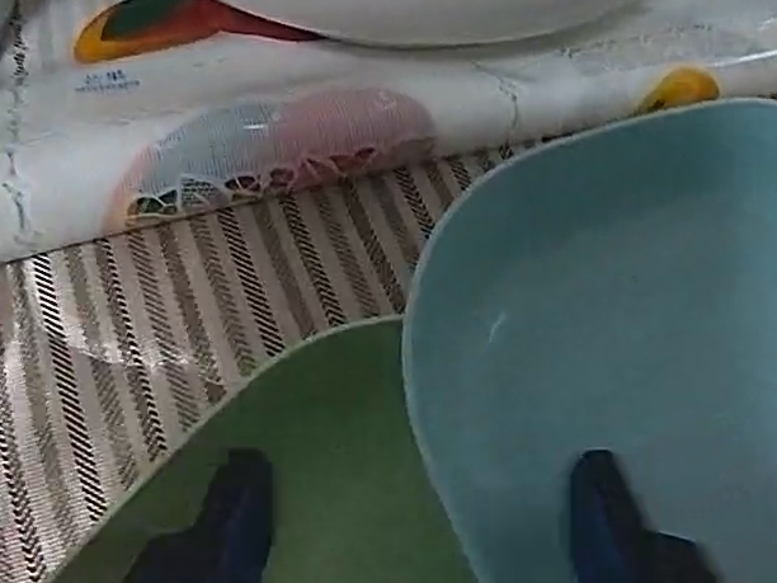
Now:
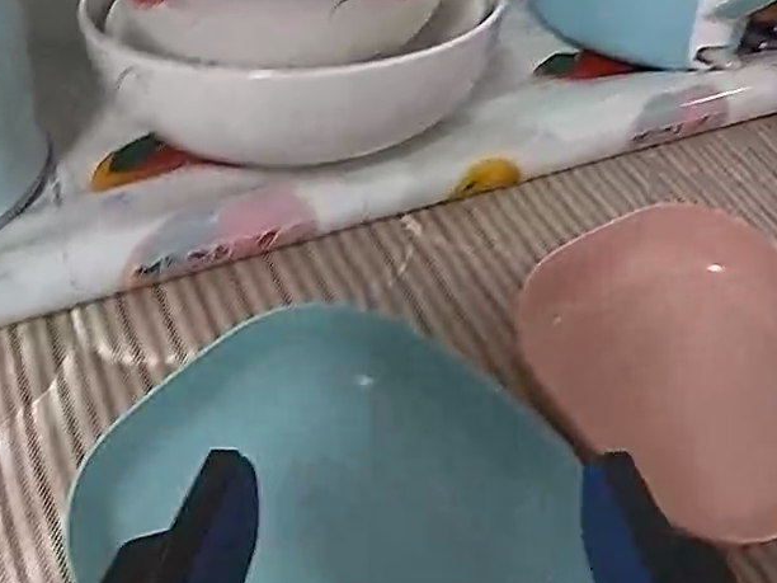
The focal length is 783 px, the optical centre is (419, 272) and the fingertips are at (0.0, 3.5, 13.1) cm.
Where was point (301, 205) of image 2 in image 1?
[410, 108]
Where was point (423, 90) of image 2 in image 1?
out of view
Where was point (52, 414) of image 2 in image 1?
out of view
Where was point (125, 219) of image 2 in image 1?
[121, 114]
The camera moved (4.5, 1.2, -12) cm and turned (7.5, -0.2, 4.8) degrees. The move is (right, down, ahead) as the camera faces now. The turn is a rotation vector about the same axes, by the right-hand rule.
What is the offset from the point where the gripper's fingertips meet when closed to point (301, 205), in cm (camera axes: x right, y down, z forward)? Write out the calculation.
Same point in image 1: (410, 108)
Lens distortion: small
With the camera's turn undone = (410, 108) rotated by (-7.5, 0.2, -4.8) degrees = (404, 214)
Parallax in x = 404 - 301 = 103 px
Pixels from centre = 404 - 419 = -15 px
Depth = (focal length * move right - pixels from centre * move ahead) / parallax = (783 * 4.5 - (-15) * (-12)) / 103 = (3523.5 - 180) / 103 = 3343.5 / 103 = 32.5 cm
Right of the camera = (x - centre x) * depth / focal length = (301 - 419) * 32.5 / 783 = -4.9 cm
Down from the camera = (y - centre y) * depth / focal length = (205 - 272) * 32.5 / 783 = -2.8 cm
From the fingertips = (right, down, depth) - fingertips = (-4.9, -2.8, 32.5) - (0.0, 3.5, 13.1) = (-4.9, -6.3, 19.4) cm
If I closed now, would that point be between the fingertips? no
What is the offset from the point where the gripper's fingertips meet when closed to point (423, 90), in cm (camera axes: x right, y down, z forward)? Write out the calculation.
Same point in image 1: out of view, so can't triangulate
Estimated depth: about 30.3 cm
Right of the camera: about 0.1 cm
Down from the camera: about -7.2 cm
From the fingertips = (right, down, depth) - fingertips = (0.1, -7.2, 30.3) - (0.0, 3.5, 13.1) = (0.1, -10.7, 17.2) cm
If I closed now, would that point be between the fingertips? no
